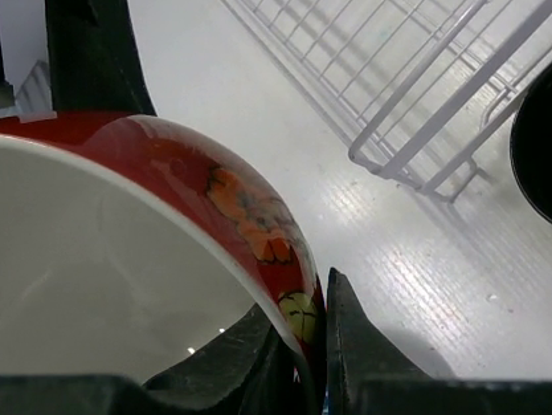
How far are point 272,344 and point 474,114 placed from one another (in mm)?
322

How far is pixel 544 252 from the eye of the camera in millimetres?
318

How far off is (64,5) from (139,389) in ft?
0.582

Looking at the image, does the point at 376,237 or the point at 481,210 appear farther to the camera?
the point at 376,237

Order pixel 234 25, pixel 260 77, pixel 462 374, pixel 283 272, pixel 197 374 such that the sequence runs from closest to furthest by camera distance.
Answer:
pixel 197 374, pixel 283 272, pixel 462 374, pixel 260 77, pixel 234 25

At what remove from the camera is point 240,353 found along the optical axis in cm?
8.8

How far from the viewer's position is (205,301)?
172mm

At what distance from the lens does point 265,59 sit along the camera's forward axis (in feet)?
1.666

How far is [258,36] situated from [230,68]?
0.044 m

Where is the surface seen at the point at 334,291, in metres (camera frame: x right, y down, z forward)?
(0.014, 0.020, 0.124)

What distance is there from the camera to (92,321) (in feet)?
0.559

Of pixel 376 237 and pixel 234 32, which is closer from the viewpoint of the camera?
pixel 376 237

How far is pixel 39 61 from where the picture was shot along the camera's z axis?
0.797 m

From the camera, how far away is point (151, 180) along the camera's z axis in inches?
3.69

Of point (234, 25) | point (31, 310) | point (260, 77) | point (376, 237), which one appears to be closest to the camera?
point (31, 310)

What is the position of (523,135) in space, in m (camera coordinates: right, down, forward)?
(0.143, -0.042, 0.288)

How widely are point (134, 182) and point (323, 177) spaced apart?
0.356 meters

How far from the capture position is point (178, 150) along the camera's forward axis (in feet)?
0.356

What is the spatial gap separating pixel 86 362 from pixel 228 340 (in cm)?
9.5

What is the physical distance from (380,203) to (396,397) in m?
0.377

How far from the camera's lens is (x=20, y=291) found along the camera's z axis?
15.7 centimetres

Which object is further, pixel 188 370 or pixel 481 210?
pixel 481 210

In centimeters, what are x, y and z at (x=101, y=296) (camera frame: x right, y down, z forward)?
(-5.5, 2.8, 17.1)
